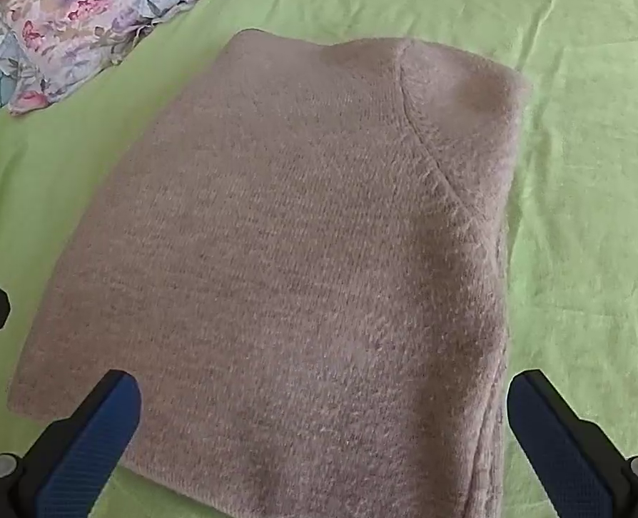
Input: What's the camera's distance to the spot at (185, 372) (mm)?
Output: 163 millimetres
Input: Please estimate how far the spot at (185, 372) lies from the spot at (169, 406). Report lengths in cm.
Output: 1.5 centimetres
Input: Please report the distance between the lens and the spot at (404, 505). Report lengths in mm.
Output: 129 millimetres
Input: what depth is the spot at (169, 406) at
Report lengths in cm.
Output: 15.9 centimetres
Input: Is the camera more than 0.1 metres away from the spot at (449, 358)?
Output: yes
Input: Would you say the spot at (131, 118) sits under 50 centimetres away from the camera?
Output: yes
